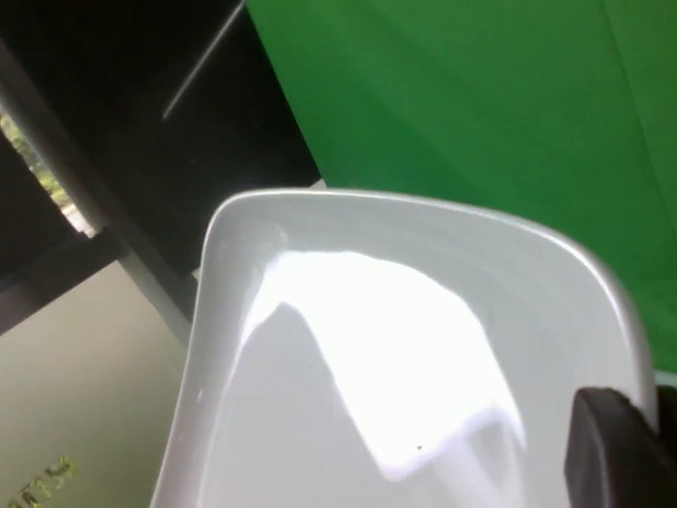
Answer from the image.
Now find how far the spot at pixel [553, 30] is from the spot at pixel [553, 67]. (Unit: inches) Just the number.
0.8

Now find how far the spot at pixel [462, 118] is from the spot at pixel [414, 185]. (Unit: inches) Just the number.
3.7

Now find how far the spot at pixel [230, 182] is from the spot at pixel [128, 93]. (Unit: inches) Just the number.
5.0

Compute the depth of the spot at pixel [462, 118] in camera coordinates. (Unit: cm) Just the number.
40.5

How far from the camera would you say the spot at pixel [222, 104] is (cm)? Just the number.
66.9

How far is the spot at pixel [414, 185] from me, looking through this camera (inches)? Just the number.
19.3

